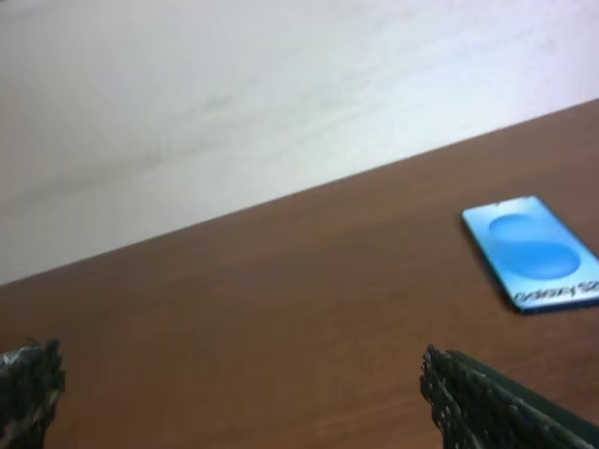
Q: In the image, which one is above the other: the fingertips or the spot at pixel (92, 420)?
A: the fingertips
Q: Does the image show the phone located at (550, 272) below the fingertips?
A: no
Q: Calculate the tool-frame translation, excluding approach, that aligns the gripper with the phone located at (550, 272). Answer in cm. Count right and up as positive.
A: (+25.1, -11.1)
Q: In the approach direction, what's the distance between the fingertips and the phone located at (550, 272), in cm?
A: 21.3
